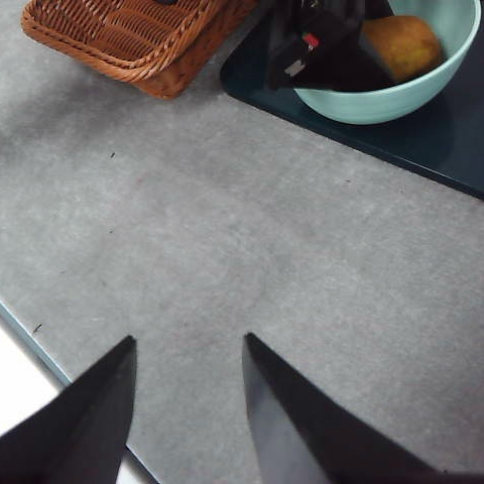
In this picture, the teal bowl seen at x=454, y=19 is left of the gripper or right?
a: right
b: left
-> a: right
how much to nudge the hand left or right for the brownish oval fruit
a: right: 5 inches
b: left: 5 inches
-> a: right: 5 inches
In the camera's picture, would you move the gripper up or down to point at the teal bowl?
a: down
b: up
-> b: up
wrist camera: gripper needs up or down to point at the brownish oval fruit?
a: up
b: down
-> a: up
